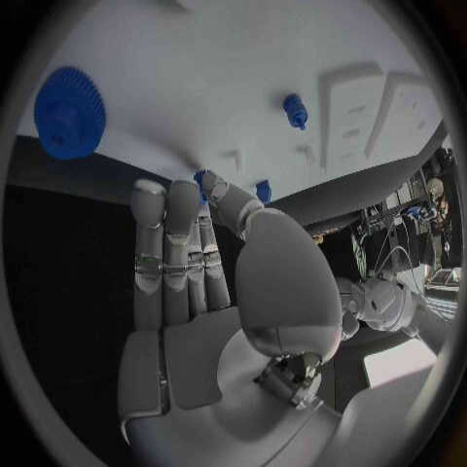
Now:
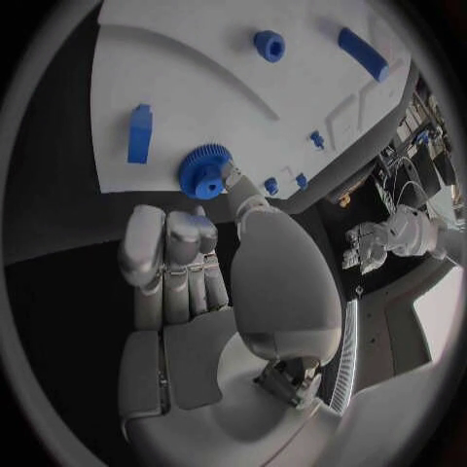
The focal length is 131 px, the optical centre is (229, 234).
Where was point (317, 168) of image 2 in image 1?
[294, 186]
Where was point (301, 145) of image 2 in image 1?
[261, 115]
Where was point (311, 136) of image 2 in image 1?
[285, 103]
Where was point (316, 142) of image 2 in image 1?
[292, 113]
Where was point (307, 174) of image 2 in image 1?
[277, 187]
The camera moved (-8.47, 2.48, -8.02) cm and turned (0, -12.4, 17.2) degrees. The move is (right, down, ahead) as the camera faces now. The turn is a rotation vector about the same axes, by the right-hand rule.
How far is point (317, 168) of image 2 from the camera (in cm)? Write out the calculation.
In image 1: (294, 186)
Lens distortion: too large to triangulate
Depth by eye ~ 24.7 cm
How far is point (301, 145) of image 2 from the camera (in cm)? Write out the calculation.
In image 1: (261, 115)
Lens distortion: too large to triangulate
Depth by eye ~ 15.7 cm
